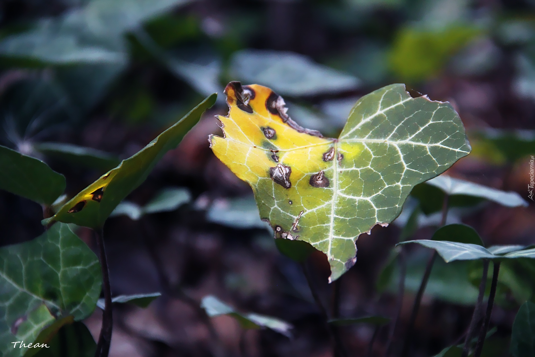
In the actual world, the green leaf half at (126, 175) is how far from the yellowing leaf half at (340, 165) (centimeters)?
5.9 centimetres
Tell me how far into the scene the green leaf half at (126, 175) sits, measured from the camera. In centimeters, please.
12.3 centimetres
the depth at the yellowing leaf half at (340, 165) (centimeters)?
12.5 centimetres
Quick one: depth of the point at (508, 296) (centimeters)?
15.5 centimetres
